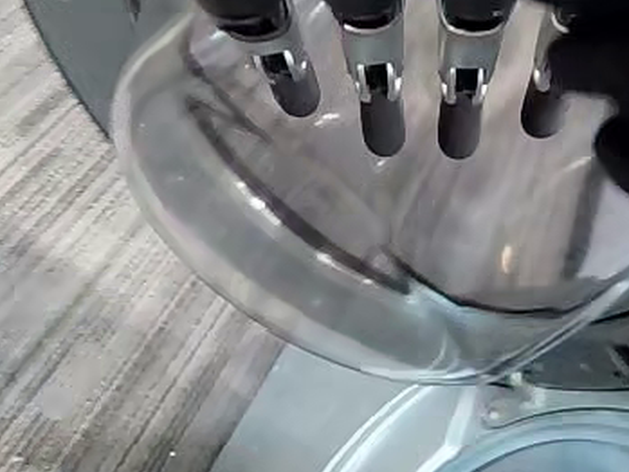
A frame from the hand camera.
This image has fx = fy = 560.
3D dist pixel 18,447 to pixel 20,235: 182 mm
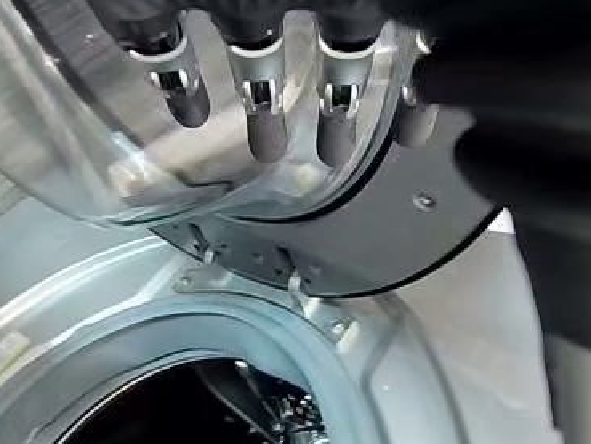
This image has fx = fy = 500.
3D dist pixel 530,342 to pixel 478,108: 261 mm
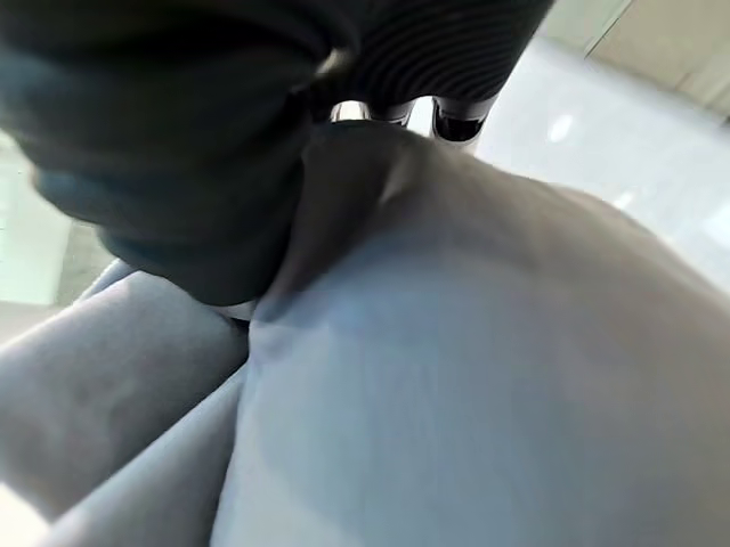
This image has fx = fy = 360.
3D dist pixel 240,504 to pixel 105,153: 83 mm
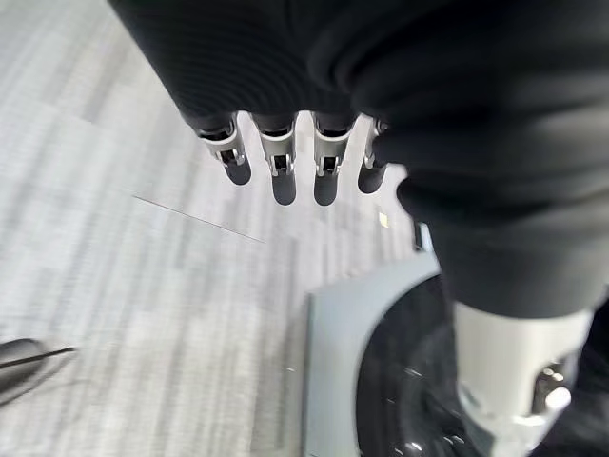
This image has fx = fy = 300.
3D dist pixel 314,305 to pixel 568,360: 689 mm
